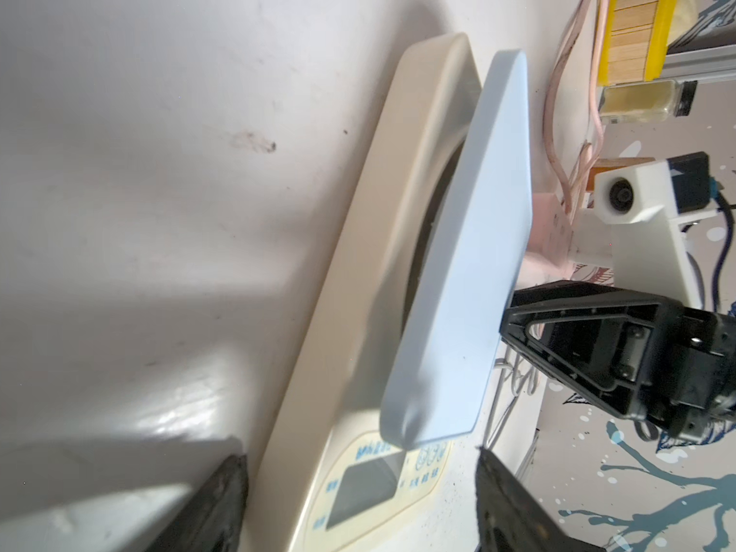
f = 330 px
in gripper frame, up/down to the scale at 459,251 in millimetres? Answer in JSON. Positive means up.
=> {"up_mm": 53}
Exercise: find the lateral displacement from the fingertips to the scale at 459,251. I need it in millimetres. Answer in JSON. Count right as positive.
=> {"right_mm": 30}
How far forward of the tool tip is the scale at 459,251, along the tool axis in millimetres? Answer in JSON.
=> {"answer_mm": 25}
